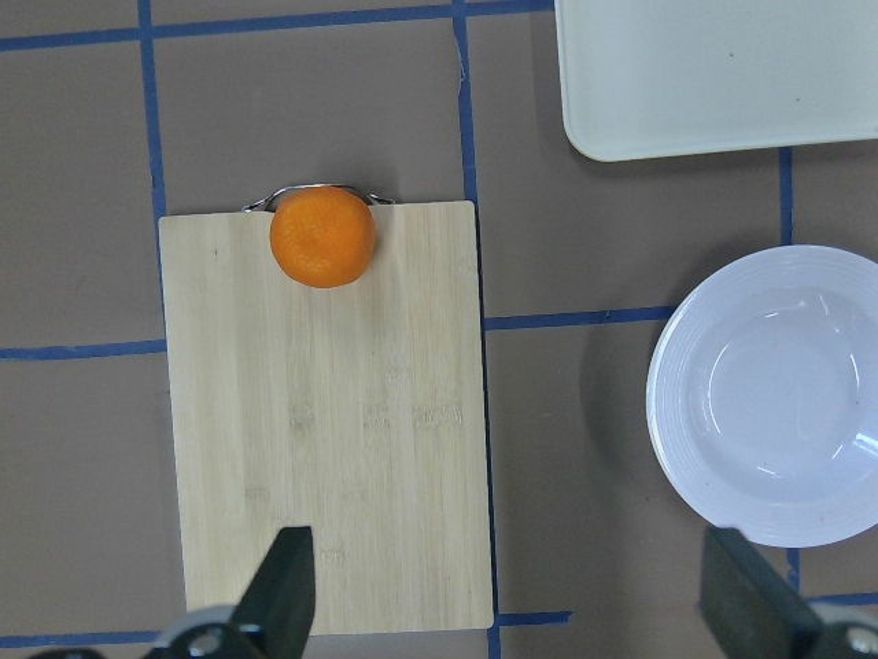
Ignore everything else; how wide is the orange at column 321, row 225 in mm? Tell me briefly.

Best guess: 71 mm.

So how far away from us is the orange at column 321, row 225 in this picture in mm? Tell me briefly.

I'd say 430 mm.

